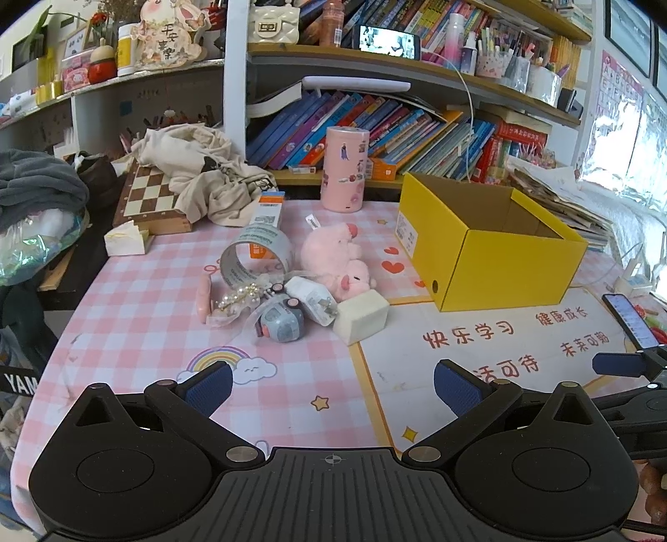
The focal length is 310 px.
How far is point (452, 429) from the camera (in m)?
0.07
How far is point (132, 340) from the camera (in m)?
0.30
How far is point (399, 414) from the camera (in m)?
0.27
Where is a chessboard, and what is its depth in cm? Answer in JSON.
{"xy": [146, 202], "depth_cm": 46.5}
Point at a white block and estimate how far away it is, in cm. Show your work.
Location: (362, 315)
Edges: (333, 328), (389, 305)
Apparent size = √((389 − 333)² + (328 − 305)²) = 61 px
Actual size ≈ 6.5 cm
Distance = focal length × actual size ÷ apparent size = 310 × 6.5 ÷ 61 = 33.0 cm
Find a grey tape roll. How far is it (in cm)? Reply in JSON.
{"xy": [265, 236], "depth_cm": 34.1}
